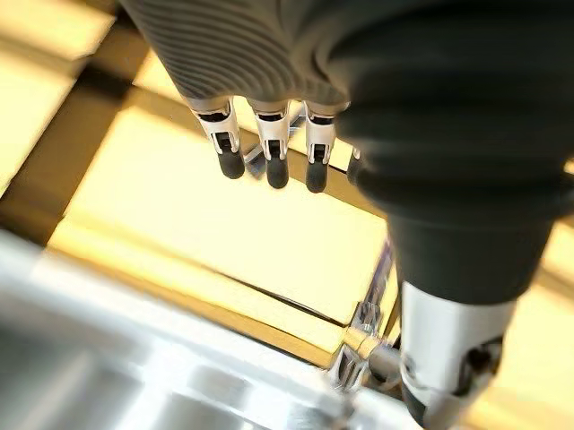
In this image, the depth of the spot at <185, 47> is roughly seventy-five millimetres.
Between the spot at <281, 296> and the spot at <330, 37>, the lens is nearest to the spot at <330, 37>.
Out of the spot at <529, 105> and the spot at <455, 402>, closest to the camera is the spot at <529, 105>.
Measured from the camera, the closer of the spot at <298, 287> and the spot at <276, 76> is the spot at <276, 76>.
